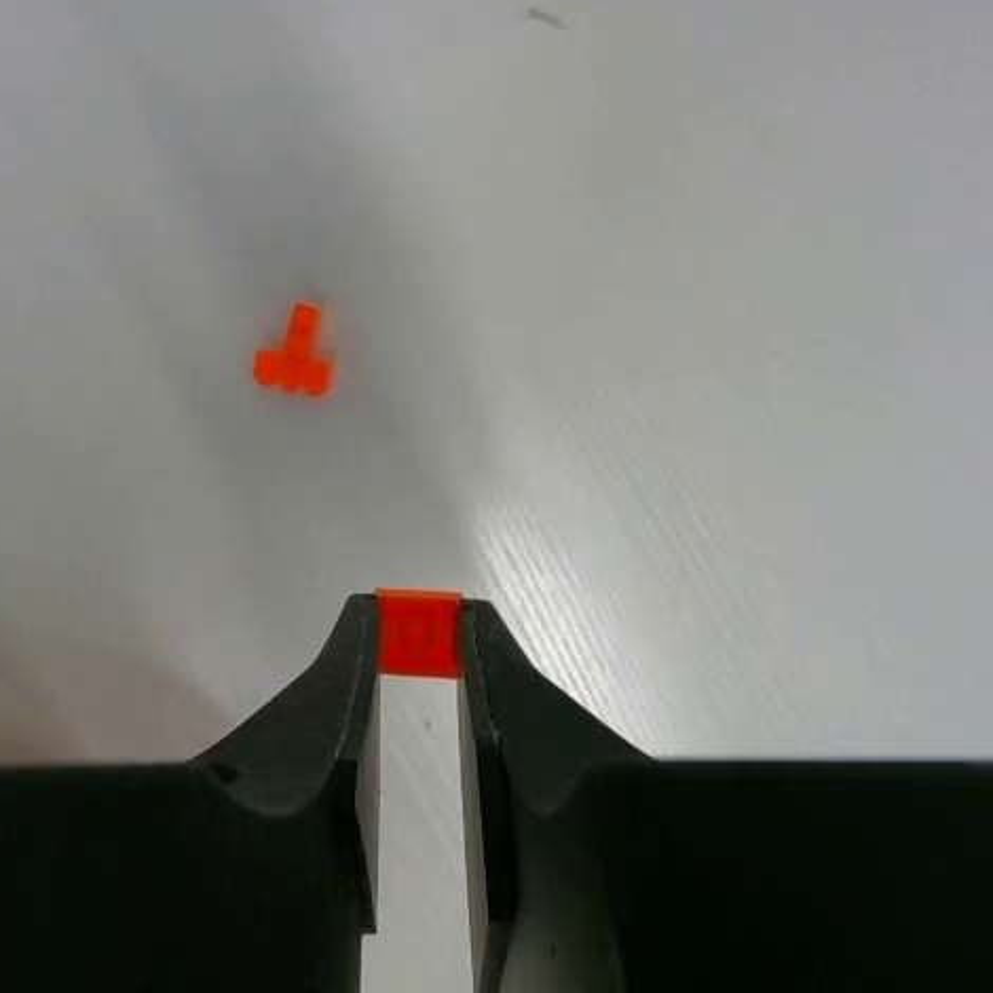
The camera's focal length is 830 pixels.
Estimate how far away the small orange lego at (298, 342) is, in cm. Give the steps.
True size ~ 2.8 cm
Endpoints: (289, 389), (306, 302)
Size in the image = sqrt((306 - 289)**2 + (389 - 302)**2) = 89 px
Depth = focal length * true size / size in the image = 830 * 2.8 / 89 = 26.1 cm
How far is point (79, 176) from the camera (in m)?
0.261
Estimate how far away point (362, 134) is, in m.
0.262
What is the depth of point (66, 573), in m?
0.273
